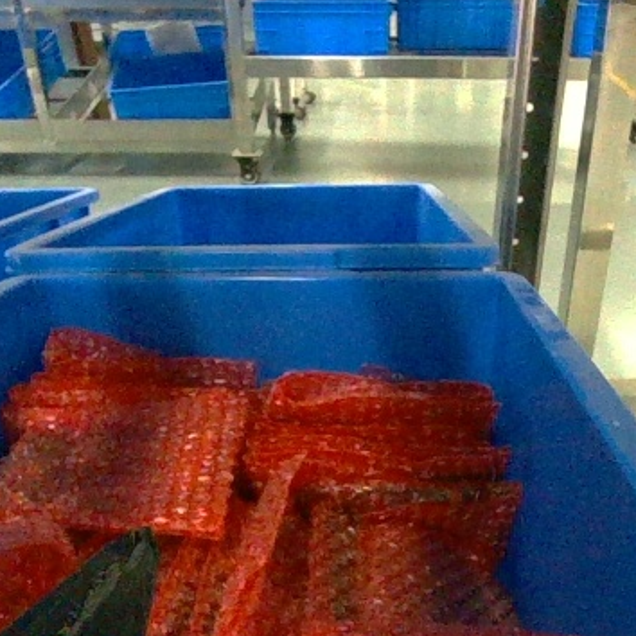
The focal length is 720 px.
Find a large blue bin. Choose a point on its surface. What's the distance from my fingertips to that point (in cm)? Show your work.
Where the fingertips would meet: at (439, 546), depth ≈ 10.1 cm
Large blue bin: at (401, 227), depth ≈ 94.3 cm
Ahead = object depth - fingertip depth = 94.3 - 10.1 = 84.2 cm
Right of the fingertips ≈ 2.5 cm
Down from the fingertips ≈ -22.8 cm
Straight-line distance = √(ahead² + right² + down²) = √(84.2² + 2.5² + (-22.8)²) = 87.3 cm
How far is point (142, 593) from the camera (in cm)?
9.5
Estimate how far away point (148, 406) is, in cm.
42.2
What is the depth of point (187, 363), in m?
0.464
